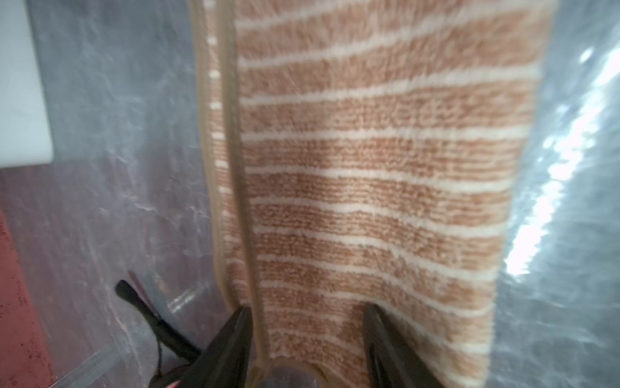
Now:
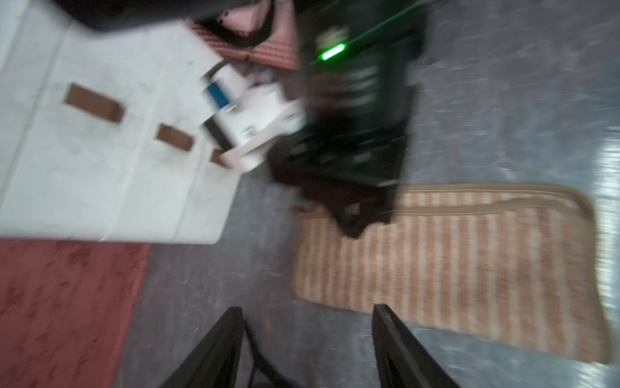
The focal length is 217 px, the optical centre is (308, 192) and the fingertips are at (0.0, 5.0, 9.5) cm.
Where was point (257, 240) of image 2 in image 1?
[103, 146]
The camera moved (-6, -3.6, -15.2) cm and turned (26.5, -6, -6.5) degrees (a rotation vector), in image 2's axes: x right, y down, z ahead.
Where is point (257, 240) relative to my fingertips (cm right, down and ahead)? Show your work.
Same point in image 1: (103, 146)
Lens distortion: small
Without the rotation = (103, 146) rotated by (-26.5, 6, 6.5) degrees = (144, 228)
Shift in x = 144 - 257 = -113 px
Pixels from centre = 144 - 308 = -164 px
Depth = (focal length × move right - pixels from centre × move ahead) / shift = (217 × (-6) - (-164) × (-15.2)) / (-113) = (-1302 - 2492.8) / (-113) = -3794.8 / (-113) = 33.6 cm
Right of the camera ≈ -7.8 cm
Down from the camera ≈ 6.9 cm
Offset = (right, down, depth) - fingertips = (-7.8, 6.9, 33.6) - (0.0, 5.0, 9.5) = (-7.8, 1.9, 24.1) cm
Would the fingertips close on that exact spot? no
